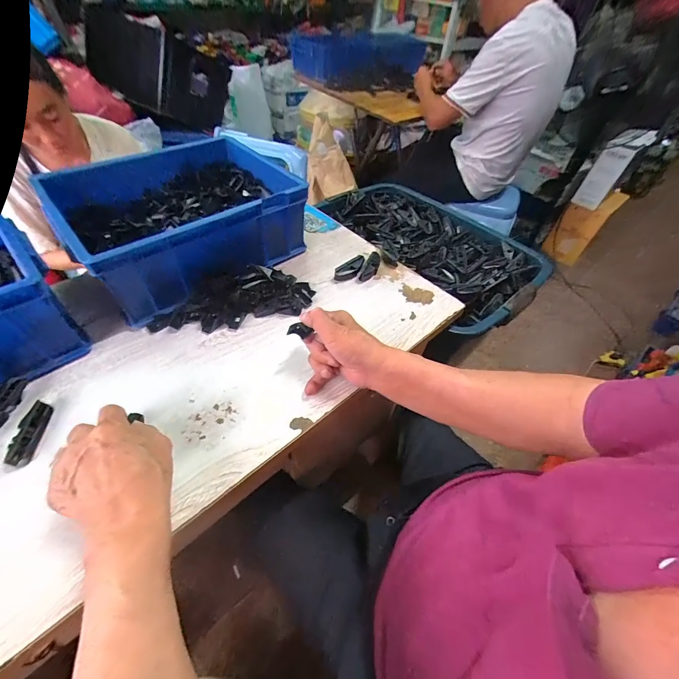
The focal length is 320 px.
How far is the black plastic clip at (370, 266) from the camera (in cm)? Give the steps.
Edge pixels: (377, 251), (363, 282)
Physical size ≈ 6.1 cm
Size in pixels = √((377 − 363)² + (282 − 251)²) = 34 px
Depth = focal length × physical size ÷ size in pixels = 320 × 6.1 ÷ 34 = 57.4 cm
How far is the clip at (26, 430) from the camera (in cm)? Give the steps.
Edge pixels: (44, 402), (13, 467)
Physical size ≈ 8.1 cm
Size in pixels = √((44 − 13)² + (467 − 402)²) = 72 px
Depth = focal length × physical size ÷ size in pixels = 320 × 8.1 ÷ 72 = 36.0 cm
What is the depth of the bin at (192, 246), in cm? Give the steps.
Edge pixels: (73, 257), (277, 164)
Physical size ≈ 38.6 cm
Size in pixels = √((277 − 73)² + (257 − 164)²) = 224 px
Depth = focal length × physical size ÷ size in pixels = 320 × 38.6 ÷ 224 = 55.1 cm
